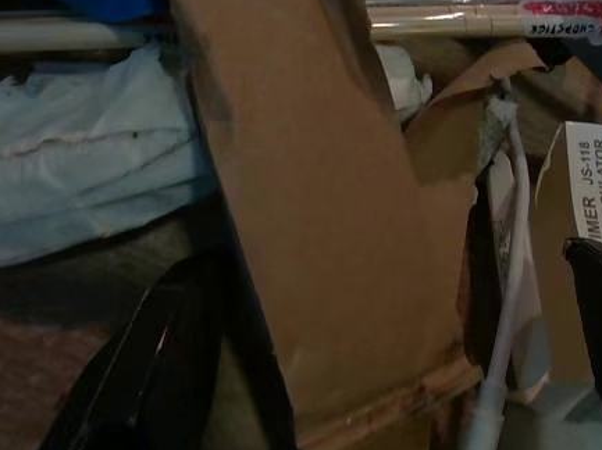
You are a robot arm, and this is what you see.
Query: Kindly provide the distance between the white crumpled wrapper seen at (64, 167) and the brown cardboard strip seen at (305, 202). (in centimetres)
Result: About 4 cm apart.
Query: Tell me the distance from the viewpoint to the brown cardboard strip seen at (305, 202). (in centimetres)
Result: I'd estimate 9 cm.
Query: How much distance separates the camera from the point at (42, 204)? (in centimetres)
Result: The camera is 10 cm from the point at (42, 204).
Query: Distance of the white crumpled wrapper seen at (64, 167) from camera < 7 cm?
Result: no
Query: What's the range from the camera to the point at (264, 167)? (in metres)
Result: Around 0.09 m.
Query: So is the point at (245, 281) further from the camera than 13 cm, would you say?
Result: no
